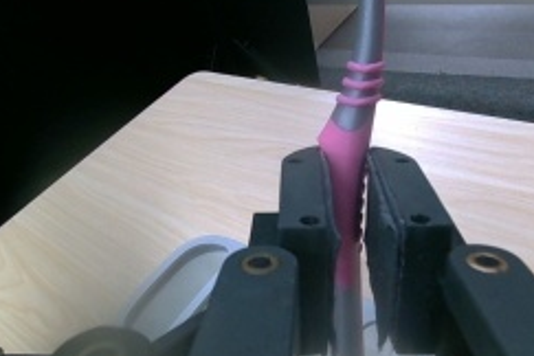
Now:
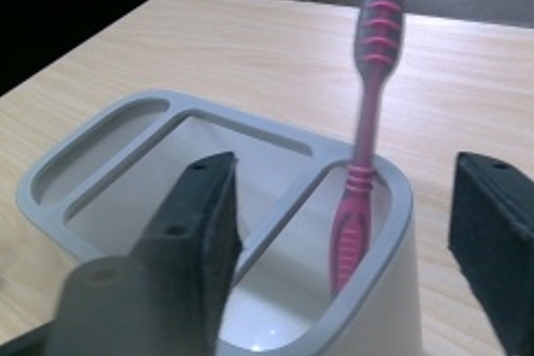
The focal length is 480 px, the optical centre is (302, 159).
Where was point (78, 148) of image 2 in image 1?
[152, 290]
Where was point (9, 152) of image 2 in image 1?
[63, 246]
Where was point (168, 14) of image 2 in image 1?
[195, 100]
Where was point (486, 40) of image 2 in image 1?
[489, 134]
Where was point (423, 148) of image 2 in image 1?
hidden
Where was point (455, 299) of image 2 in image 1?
out of view
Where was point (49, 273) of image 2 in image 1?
out of view
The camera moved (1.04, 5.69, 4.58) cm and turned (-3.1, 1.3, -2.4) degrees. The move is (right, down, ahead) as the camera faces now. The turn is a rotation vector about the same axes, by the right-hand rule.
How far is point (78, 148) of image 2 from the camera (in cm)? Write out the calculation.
Same point in image 1: (152, 290)
Lens distortion: small
With the camera's turn undone = (152, 290) rotated by (3.1, -1.3, 2.4) degrees = (137, 257)
Shift in y = 257 − 148 = 109 px
Pixels from centre = 257 − 159 = 98 px
Depth = (focal length × move down − pixels from centre × move ahead) ÷ shift = (480 × 5.69 − 98 × 4.58) ÷ 109 = (2731.2 − 448.84) ÷ 109 = 2282.36 ÷ 109 = 20.9 cm
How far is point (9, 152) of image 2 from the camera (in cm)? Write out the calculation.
Same point in image 1: (63, 246)
Lens distortion: small
With the camera's turn undone = (63, 246) rotated by (3.1, -1.3, 2.4) degrees = (48, 210)
Shift in y = 210 − 152 = 58 px
Pixels from centre = 210 − 159 = 51 px
Depth = (focal length × move down − pixels from centre × move ahead) ÷ shift = (480 × 5.69 − 51 × 4.58) ÷ 58 = (2731.2 − 233.58) ÷ 58 = 2497.62 ÷ 58 = 43.1 cm
